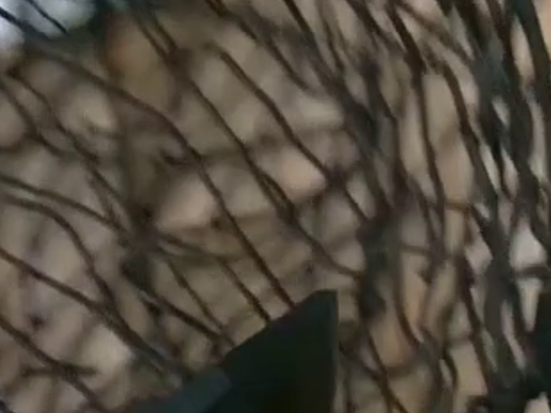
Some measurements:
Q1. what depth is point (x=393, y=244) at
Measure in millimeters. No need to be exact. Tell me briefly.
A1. The camera is 233mm from point (x=393, y=244).

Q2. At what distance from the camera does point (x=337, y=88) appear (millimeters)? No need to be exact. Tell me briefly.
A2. 243mm from the camera.

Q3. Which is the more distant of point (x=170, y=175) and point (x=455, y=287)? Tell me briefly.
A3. My answer is point (x=170, y=175).

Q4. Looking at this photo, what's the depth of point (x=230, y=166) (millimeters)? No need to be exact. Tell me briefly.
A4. Its depth is about 255mm.

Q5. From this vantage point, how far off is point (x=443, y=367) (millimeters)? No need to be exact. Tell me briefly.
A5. The camera is 225mm from point (x=443, y=367).

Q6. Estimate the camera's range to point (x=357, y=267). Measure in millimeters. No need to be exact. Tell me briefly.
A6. Roughly 237mm from the viewpoint.

